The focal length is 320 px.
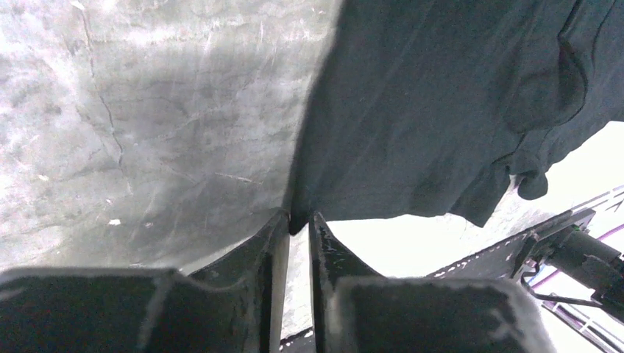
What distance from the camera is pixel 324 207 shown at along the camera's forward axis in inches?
6.47

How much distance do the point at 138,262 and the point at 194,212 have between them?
0.03 m

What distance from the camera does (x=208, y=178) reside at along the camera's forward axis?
12.3 cm

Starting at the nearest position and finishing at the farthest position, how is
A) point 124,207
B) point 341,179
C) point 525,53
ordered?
point 124,207, point 341,179, point 525,53

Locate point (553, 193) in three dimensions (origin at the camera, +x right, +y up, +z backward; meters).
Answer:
(0.278, -0.017, -0.360)

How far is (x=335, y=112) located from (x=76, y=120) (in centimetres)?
9.2

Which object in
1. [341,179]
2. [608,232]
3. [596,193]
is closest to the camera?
[341,179]

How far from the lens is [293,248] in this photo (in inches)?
6.65

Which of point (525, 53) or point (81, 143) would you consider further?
point (525, 53)

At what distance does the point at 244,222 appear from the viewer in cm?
14.3

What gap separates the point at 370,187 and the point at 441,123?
0.179 feet

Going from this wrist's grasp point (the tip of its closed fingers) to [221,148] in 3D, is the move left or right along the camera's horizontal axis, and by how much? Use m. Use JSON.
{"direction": "left", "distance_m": 0.028}

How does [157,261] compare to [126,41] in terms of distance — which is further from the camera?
[157,261]

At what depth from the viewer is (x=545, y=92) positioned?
200 mm

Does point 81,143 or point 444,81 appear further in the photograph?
point 444,81

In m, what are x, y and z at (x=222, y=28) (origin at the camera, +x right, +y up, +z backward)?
(-0.028, 0.047, -0.099)

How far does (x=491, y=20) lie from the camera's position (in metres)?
0.16

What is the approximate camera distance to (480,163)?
0.22 metres

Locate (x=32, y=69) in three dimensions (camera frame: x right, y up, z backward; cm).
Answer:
(-7.2, 2.8, -8.1)

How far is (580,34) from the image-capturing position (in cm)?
20.1

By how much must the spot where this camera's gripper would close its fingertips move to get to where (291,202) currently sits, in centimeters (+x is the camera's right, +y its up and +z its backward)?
(-0.4, 0.6, -0.3)

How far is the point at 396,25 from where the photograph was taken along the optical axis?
131 millimetres

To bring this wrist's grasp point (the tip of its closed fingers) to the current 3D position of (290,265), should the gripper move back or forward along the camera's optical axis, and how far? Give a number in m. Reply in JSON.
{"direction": "forward", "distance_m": 0.026}

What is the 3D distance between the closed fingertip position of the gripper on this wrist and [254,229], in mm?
21

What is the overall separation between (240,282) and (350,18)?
0.10 m

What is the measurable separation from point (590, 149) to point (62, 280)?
469mm

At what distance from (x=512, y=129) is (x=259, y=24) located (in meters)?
0.19
